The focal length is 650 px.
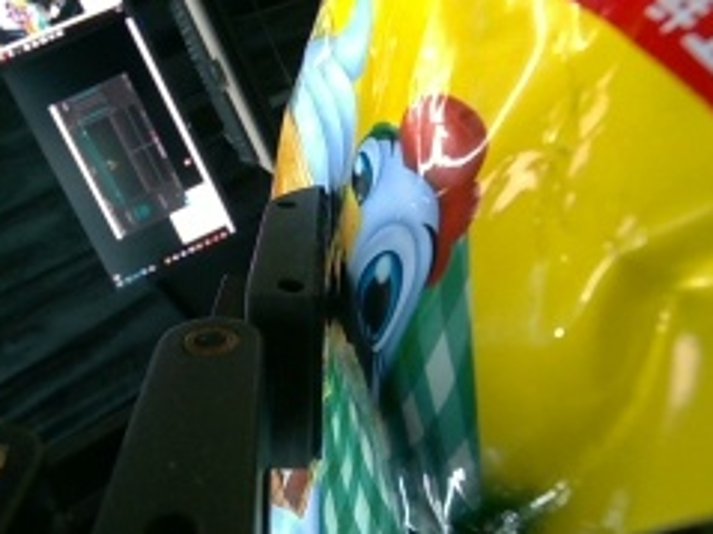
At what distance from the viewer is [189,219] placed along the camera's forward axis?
1.841 metres

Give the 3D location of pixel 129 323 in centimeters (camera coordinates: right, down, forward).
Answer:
(-83.7, 20.8, 238.5)

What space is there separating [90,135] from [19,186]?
25.21 inches

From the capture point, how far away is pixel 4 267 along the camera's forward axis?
7.474ft

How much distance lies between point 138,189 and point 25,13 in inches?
21.02

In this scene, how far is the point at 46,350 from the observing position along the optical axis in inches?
93.21

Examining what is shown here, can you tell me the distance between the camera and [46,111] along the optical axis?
1.736 metres

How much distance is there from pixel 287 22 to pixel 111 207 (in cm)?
79.0

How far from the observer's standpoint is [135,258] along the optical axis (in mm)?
1855

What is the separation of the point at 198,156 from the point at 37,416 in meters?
1.303

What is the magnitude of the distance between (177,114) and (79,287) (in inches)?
35.46

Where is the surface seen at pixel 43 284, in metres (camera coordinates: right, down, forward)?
(-1.126, 0.064, 2.310)

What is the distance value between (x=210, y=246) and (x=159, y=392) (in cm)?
185.1

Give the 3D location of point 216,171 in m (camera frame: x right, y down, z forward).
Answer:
(-0.406, -0.277, 1.861)

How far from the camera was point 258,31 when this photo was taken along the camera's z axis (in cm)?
200.1

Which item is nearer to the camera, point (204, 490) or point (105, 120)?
point (204, 490)

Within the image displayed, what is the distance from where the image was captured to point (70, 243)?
2285 mm

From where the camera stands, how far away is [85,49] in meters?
1.708

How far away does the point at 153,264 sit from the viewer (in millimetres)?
1864

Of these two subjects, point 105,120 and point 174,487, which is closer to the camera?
point 174,487
